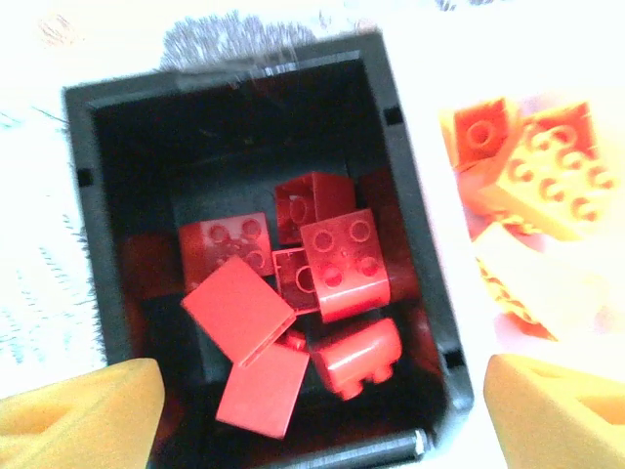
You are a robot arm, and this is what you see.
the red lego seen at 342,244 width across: 3.1 centimeters
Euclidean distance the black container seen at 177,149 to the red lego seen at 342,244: 9.3 centimeters
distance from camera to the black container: 18.3 centimeters
